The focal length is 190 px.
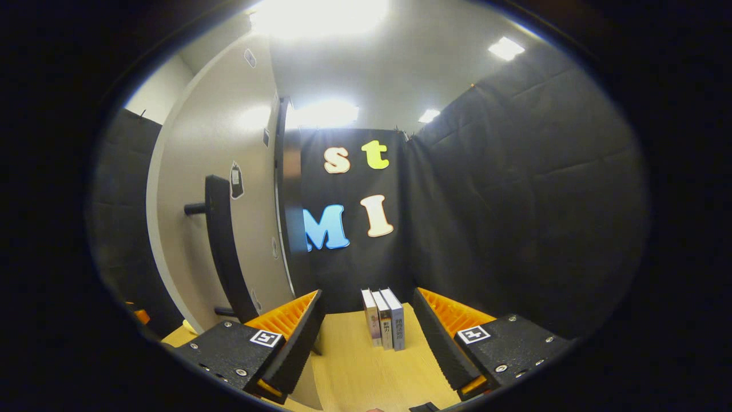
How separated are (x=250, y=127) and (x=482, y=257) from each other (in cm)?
90.3

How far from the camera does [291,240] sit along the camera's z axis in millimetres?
394

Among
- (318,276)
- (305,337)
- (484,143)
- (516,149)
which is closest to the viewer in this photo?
(305,337)

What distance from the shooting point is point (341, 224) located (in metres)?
1.101

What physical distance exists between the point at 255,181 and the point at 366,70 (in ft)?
7.655

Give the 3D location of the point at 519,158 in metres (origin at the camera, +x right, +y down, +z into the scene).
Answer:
(0.570, -0.219, 0.484)

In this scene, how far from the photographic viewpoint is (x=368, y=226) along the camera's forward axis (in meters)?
1.127

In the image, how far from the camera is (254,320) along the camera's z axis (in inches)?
3.16

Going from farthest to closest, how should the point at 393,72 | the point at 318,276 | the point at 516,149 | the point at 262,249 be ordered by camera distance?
the point at 393,72, the point at 318,276, the point at 516,149, the point at 262,249

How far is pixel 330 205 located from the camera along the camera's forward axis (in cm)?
112.6

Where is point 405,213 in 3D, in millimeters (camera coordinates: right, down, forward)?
(257, 20, 1195)

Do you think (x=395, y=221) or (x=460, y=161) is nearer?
(x=460, y=161)

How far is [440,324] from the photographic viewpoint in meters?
0.084

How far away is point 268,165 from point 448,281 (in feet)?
3.138

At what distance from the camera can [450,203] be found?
2.953 feet

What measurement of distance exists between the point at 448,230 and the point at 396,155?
786 mm

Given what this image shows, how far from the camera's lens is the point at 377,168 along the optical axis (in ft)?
4.236

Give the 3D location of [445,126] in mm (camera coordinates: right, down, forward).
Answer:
(467, -570, 920)

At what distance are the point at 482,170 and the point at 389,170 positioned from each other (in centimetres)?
72.0

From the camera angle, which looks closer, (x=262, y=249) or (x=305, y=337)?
(x=305, y=337)

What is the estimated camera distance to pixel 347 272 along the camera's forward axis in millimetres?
1020

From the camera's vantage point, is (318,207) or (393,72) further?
(393,72)

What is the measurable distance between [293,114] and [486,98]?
84.6cm
